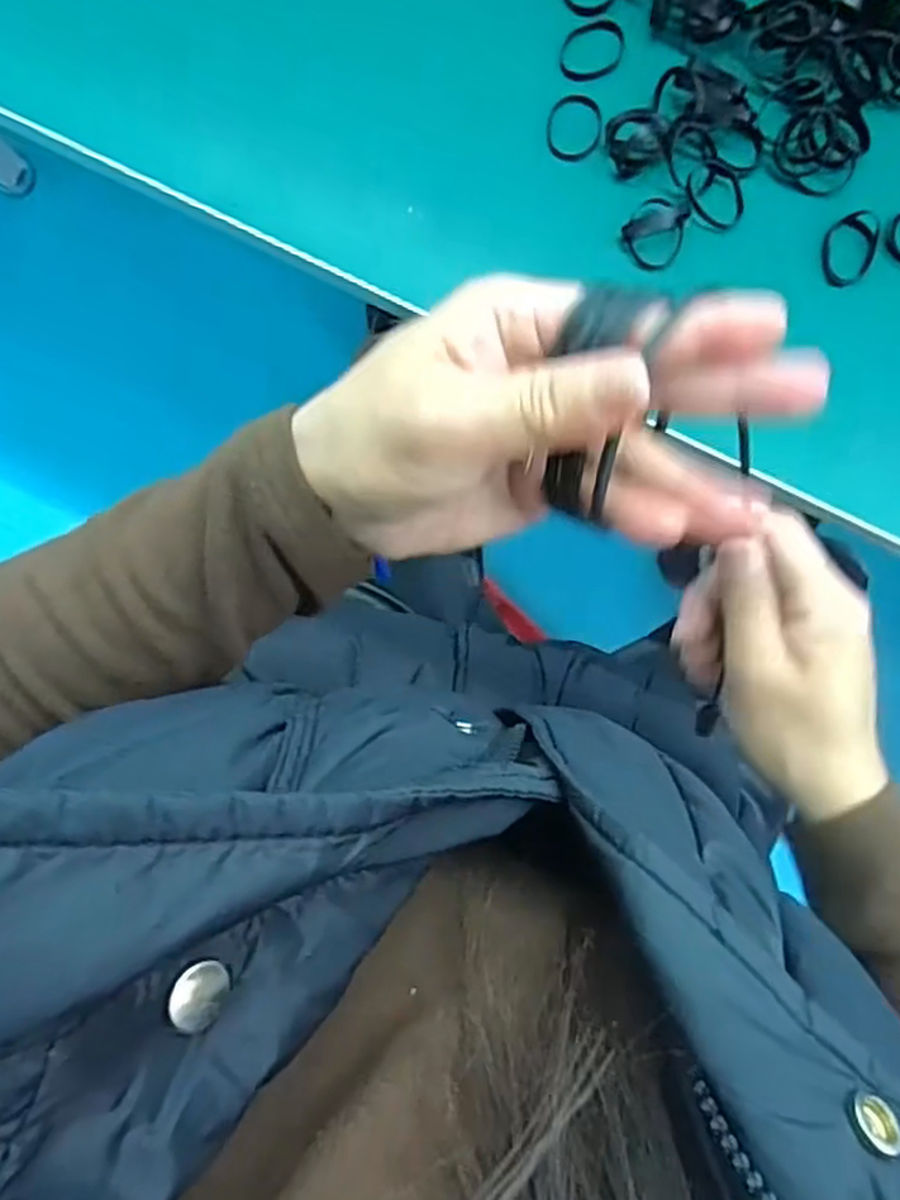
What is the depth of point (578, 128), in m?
0.345
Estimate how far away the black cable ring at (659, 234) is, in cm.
34.3
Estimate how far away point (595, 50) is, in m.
0.344
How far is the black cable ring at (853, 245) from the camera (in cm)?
34.8
